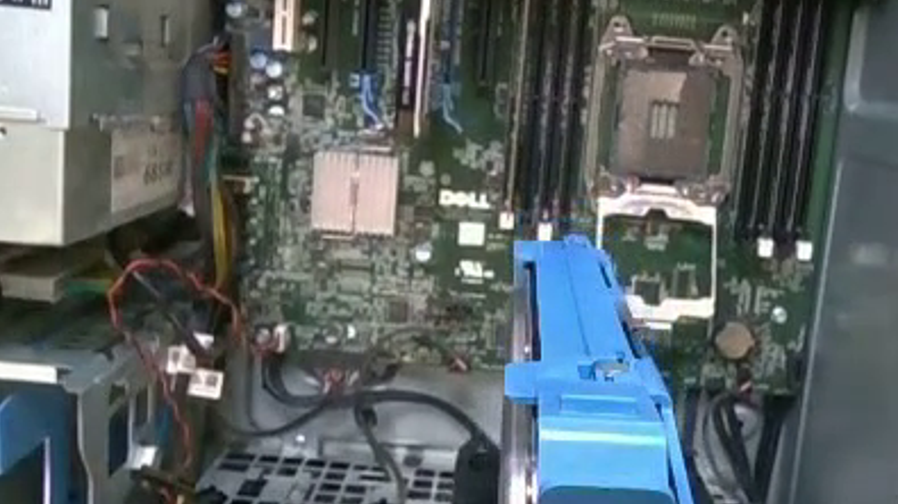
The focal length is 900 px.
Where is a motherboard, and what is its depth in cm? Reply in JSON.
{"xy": [558, 23], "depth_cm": 46.5}
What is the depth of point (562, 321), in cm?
16.4
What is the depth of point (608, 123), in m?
0.475
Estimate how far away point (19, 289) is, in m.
0.398
